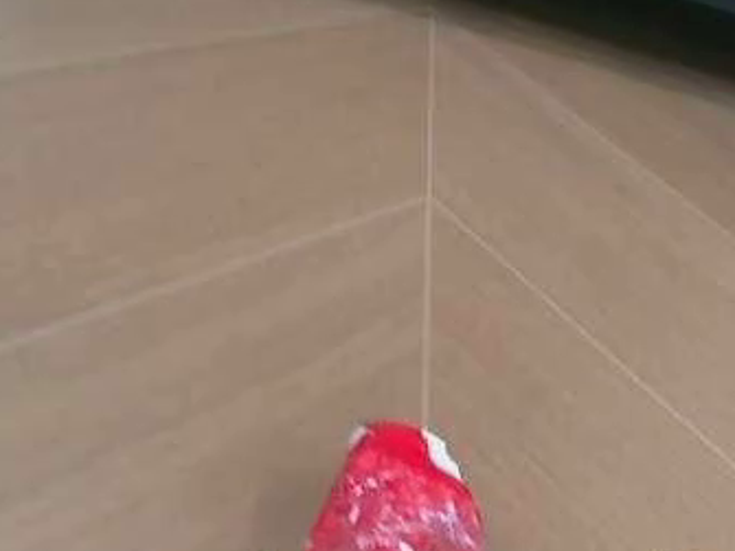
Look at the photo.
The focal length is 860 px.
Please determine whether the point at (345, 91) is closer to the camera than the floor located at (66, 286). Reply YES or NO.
NO
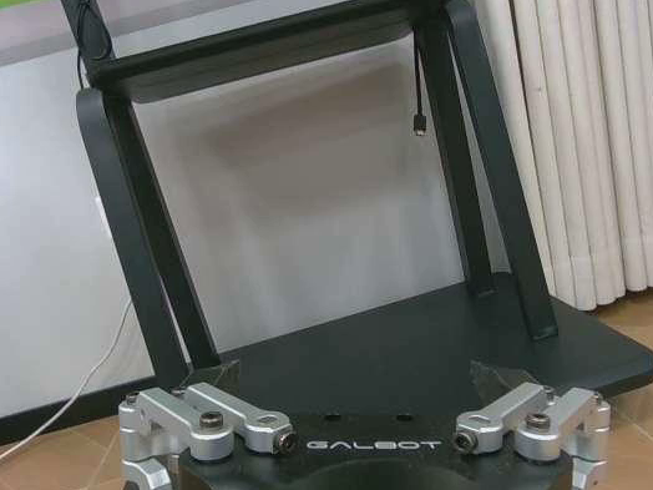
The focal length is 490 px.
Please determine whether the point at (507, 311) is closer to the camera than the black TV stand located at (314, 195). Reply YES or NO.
YES
